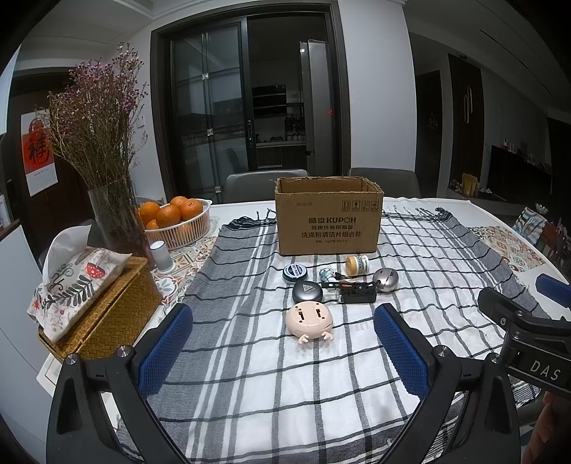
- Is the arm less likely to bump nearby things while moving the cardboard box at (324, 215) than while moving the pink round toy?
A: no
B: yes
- A: no
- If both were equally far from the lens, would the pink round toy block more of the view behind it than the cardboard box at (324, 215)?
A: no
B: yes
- A: no
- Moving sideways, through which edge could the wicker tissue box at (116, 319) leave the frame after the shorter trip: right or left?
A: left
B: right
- A: left
